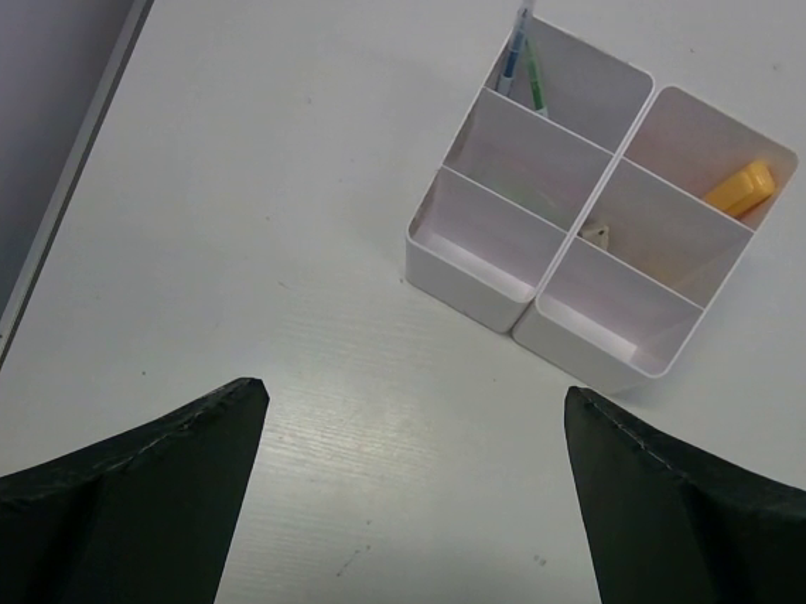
Prompt: Determine how far the end effector tips are from the blue pen at (526,9). Answer in centimetres. Leave out the unit.
Response: 27.6

Prompt: The green marker at (533,67) sideways from the fingers: how far (centimetres)? Leave out the unit. Positive means right.
Response: +6.8

Prompt: Could you tell me how far to the left or right the box at (472,253) is from the fingers (centimetres)? Leave out the unit. Use signs: + is right.
Response: +3.4

Prompt: How far must I translate sideways so my jaws align with the orange-yellow marker at (740,193) (centimetres)? Leave out the unit. Positive means right.
Response: +19.5

Prompt: Give the along-axis distance from the fingertip plane to the box at (472,253). Answer in centimetres. Leave out the unit.
Response: 24.0

